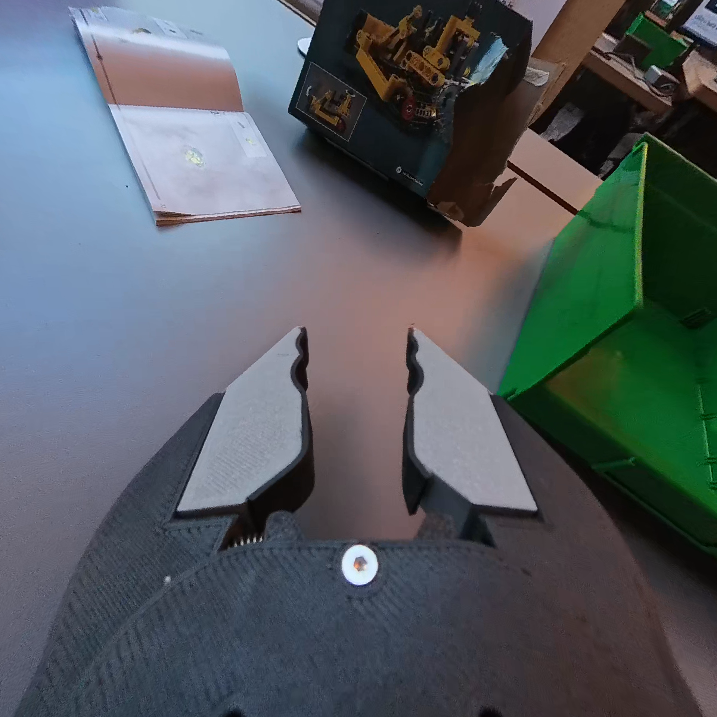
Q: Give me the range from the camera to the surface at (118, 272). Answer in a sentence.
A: The picture puts the surface at (118, 272) at a depth of 0.169 meters.
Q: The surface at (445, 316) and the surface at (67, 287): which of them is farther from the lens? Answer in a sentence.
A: Between the surface at (445, 316) and the surface at (67, 287), the object deeper in the scene is the surface at (445, 316).
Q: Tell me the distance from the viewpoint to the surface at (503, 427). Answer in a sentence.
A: Relative to the camera, the surface at (503, 427) sits at a depth of 0.082 meters.
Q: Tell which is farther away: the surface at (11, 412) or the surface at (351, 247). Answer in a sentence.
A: Checking the surface at (11, 412) against the surface at (351, 247), the farther from the camera turns out to be the surface at (351, 247).
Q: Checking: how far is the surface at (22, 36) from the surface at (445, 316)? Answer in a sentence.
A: Between the surface at (22, 36) and the surface at (445, 316), the distance is 0.387 meters.
